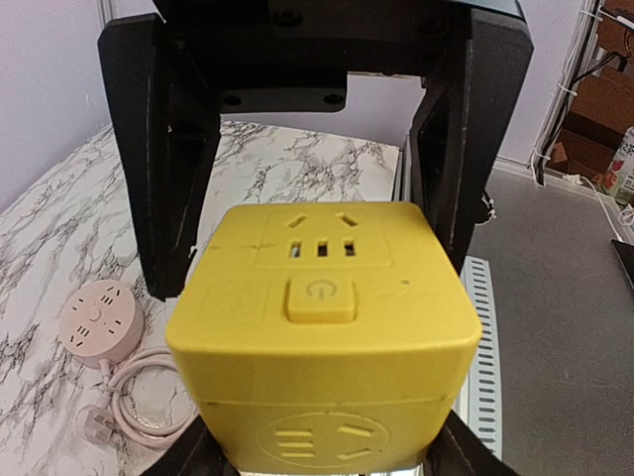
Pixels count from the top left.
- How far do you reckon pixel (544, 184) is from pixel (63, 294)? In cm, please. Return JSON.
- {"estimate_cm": 85.2}
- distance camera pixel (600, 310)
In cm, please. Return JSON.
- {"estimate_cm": 36.5}
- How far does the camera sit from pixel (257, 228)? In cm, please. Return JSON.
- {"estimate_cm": 8.7}
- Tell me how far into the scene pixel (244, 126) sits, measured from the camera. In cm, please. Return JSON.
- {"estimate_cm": 66.9}
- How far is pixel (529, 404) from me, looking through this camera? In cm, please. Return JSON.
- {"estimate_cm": 28.2}
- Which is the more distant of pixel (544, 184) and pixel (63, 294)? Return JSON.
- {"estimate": "pixel (544, 184)"}
